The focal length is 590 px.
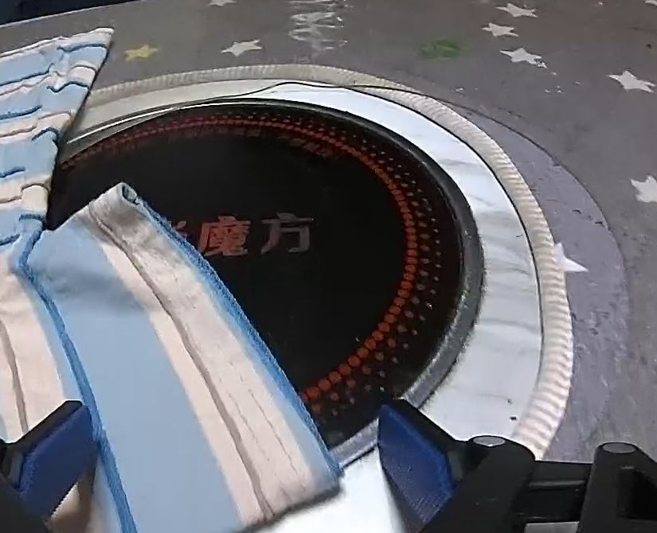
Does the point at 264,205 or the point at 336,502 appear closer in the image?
the point at 336,502

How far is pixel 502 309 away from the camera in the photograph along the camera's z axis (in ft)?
0.633

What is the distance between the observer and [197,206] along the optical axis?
24.9cm

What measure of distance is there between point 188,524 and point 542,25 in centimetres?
38.7

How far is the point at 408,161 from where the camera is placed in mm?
264

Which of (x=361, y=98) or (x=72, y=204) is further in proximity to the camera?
(x=361, y=98)

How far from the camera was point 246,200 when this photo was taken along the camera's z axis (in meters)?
0.250

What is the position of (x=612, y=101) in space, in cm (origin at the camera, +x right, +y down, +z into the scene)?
(16.0, -9.0, 29.5)

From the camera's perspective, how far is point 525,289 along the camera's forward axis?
0.199 m

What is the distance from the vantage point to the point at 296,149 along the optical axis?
0.276 metres

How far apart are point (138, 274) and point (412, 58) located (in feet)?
0.737

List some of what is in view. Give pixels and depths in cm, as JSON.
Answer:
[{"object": "black round cooktop", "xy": [340, 247], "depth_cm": 22.5}]

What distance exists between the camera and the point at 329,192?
0.251 m

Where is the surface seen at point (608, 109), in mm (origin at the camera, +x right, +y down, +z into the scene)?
(153, -83, 289)

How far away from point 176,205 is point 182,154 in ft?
0.129

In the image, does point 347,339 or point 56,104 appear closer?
point 347,339

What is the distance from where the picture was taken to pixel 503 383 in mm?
171

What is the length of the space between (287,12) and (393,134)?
193mm
